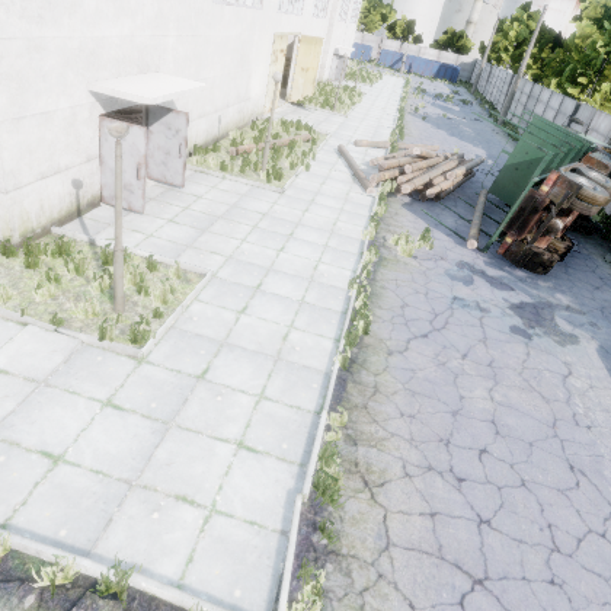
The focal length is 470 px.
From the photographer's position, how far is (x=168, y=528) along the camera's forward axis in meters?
5.49

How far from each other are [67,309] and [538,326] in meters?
10.1

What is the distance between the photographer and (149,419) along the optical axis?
21.9ft

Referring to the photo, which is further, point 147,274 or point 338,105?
point 338,105

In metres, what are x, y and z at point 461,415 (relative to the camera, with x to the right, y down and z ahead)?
(2.64, 1.82, 8.00)

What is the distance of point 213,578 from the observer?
16.9ft

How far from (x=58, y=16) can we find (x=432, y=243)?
10.4 metres

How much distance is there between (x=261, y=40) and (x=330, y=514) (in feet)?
67.0

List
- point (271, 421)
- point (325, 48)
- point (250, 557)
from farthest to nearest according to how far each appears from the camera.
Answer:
point (325, 48) → point (271, 421) → point (250, 557)

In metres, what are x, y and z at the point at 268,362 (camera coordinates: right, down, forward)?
(-0.64, 0.96, 8.14)

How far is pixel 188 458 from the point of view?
6284mm

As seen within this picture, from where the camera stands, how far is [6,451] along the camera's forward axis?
19.3ft

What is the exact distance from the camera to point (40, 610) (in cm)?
463

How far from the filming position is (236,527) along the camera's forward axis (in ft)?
18.6

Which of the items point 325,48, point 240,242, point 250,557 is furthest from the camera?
point 325,48

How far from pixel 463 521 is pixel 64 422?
5457 mm

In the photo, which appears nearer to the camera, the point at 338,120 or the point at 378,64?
the point at 338,120

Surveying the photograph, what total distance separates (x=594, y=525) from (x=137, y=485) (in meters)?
6.18

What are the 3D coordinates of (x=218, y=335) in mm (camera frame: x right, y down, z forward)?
(-1569, 507, 8503)

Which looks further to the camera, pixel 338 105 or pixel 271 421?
pixel 338 105

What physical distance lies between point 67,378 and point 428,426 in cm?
560

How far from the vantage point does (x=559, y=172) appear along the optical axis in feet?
40.4

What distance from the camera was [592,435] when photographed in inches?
323
